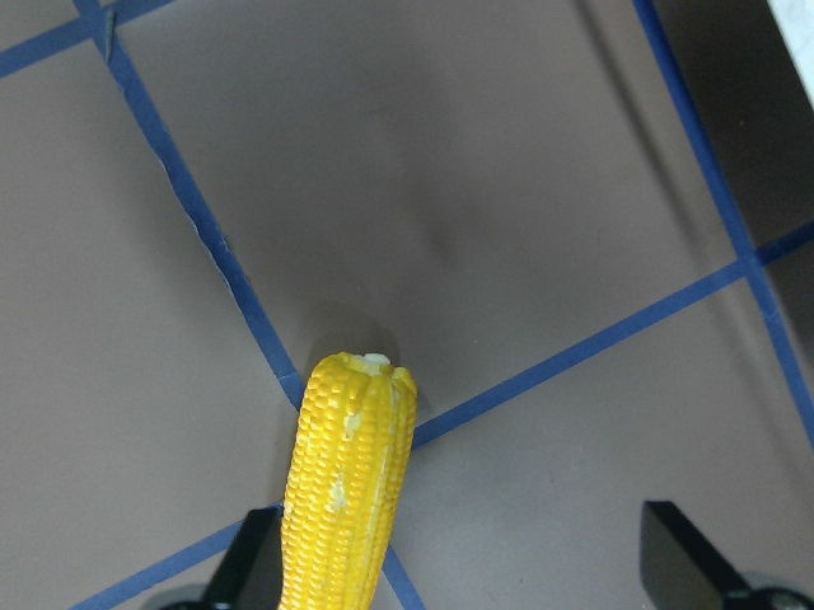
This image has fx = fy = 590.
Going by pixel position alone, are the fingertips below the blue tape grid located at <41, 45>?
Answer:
yes
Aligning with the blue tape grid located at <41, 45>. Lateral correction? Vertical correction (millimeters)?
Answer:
left by 174 / up by 160
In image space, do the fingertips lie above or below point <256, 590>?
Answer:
above
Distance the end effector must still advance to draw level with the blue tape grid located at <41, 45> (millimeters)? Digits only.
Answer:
112
